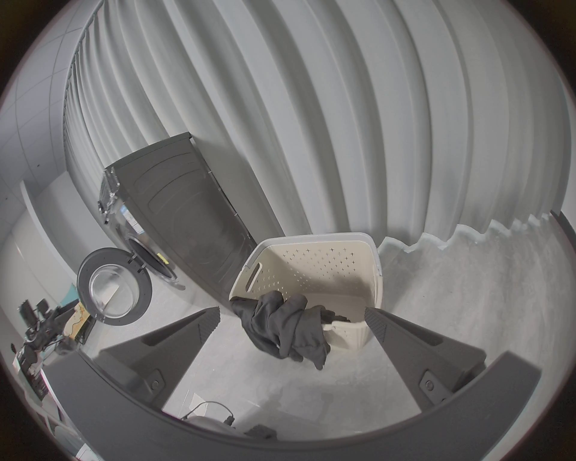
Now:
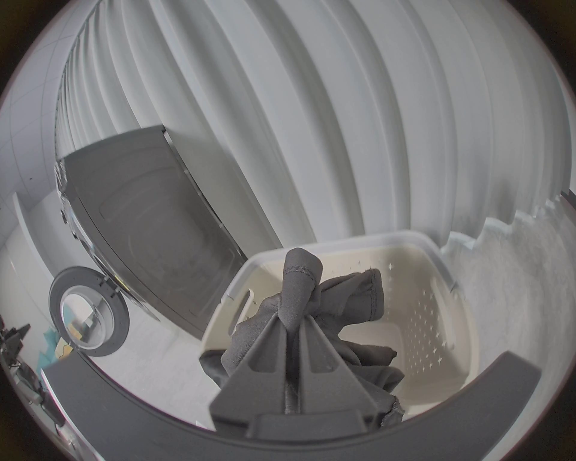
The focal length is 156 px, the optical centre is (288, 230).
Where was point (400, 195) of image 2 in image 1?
[375, 202]
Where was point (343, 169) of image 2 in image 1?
[331, 180]
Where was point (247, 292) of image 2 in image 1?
[257, 264]
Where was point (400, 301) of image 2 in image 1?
[362, 280]
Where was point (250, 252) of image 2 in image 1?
[257, 236]
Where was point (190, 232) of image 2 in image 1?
[213, 220]
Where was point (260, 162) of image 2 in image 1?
[269, 169]
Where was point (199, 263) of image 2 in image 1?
[219, 243]
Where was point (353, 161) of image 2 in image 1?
[340, 175]
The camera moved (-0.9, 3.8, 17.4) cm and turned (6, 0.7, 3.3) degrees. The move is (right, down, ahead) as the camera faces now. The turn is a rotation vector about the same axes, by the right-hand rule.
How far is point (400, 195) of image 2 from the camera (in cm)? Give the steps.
Same point in image 1: (375, 202)
Lens distortion: too large to triangulate
Estimated depth ≈ 40.3 cm
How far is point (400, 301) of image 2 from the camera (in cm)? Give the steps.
Same point in image 1: (362, 280)
Lens distortion: too large to triangulate
Estimated depth ≈ 30.3 cm
